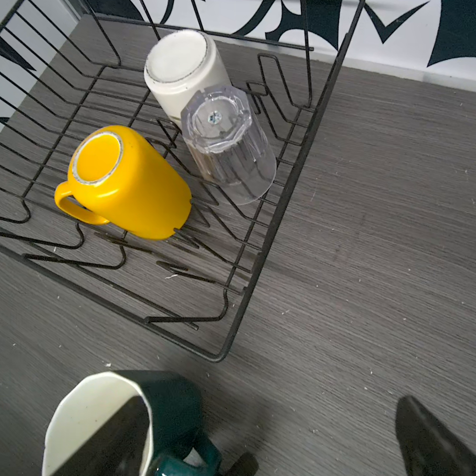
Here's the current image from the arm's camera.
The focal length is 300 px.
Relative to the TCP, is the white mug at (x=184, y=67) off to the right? Nope
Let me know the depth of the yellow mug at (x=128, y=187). ~255 millimeters
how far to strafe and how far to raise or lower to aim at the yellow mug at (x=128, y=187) 129 millimeters to the left / 12 millimeters up
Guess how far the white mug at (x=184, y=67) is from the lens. ~294 millimeters
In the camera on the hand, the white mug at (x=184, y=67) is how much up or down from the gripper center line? 99 millimeters up
